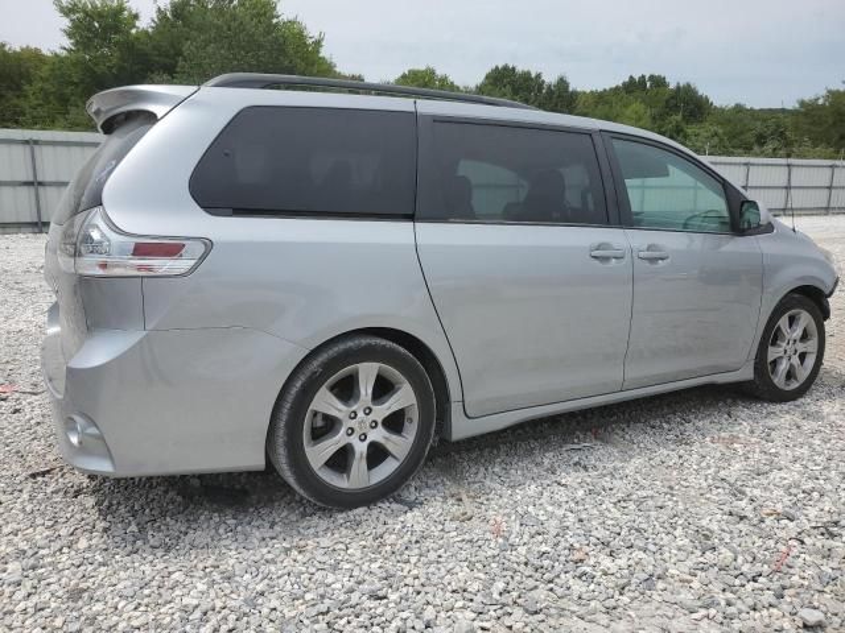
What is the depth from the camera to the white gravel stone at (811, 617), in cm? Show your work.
Edge pixels: (797, 616), (824, 616)
Physical size across the line of sight ≈ 9.0 cm
Size in pixels = 824 - 797 = 27 px
Focal length ≈ 700 px
Distance from the camera = focal length × physical size / size in pixels = 700 × 9.0 / 27 = 233.3 cm
